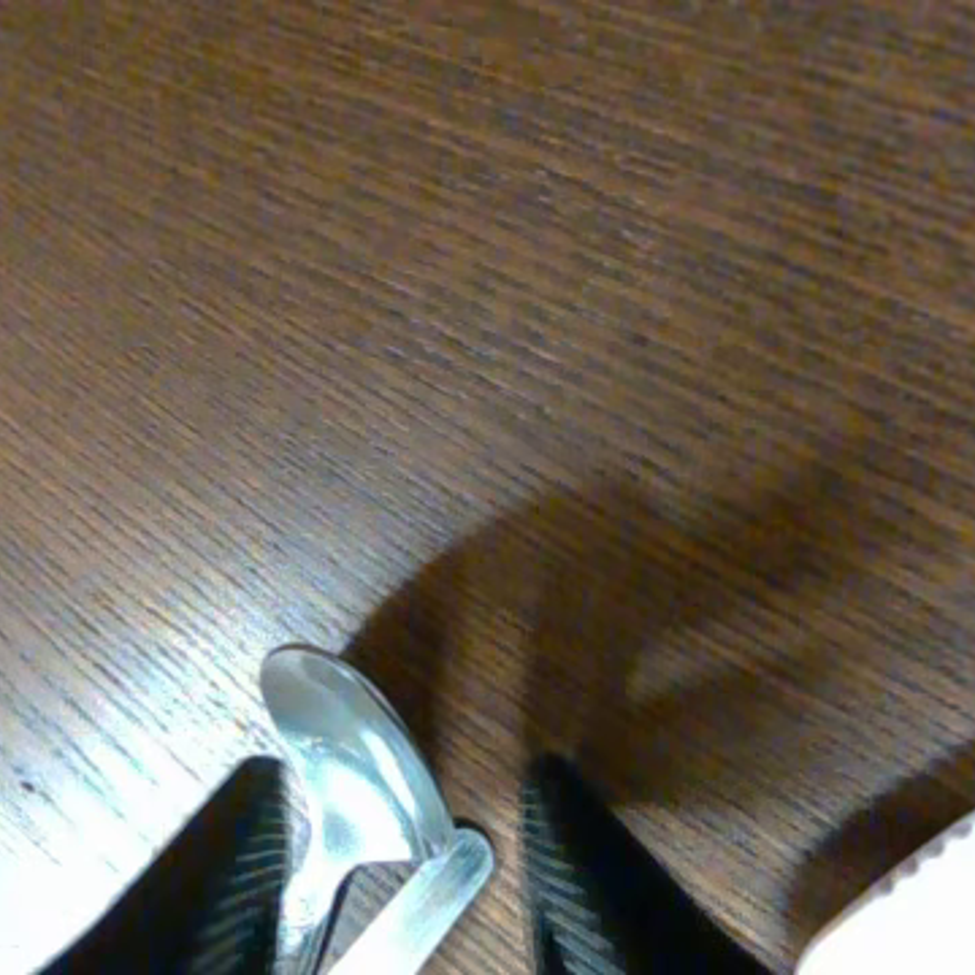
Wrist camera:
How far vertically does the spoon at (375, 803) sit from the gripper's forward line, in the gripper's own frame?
Just 0.9 centimetres down.

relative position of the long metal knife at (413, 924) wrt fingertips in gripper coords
0.1 centimetres to the right, 2.3 centimetres down and 0.2 centimetres forward.

